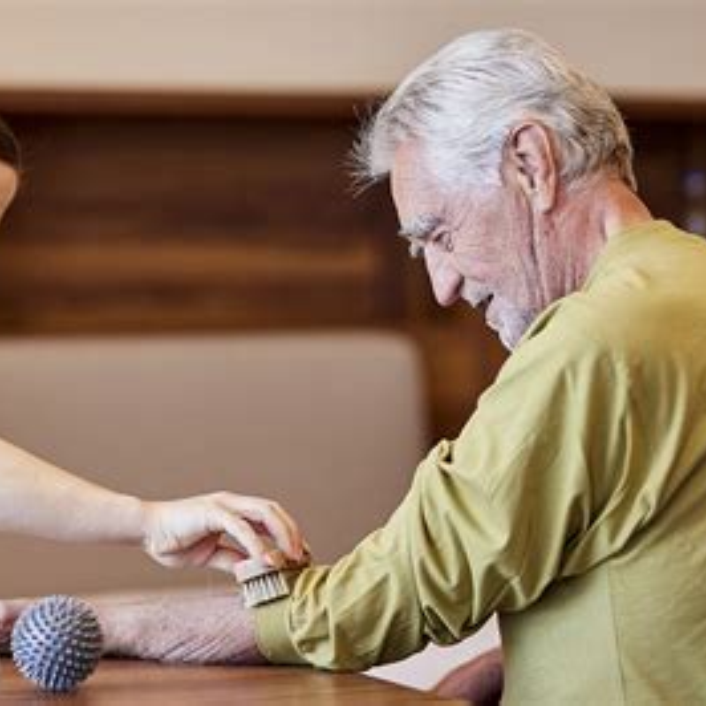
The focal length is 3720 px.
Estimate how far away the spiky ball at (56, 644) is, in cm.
305.8
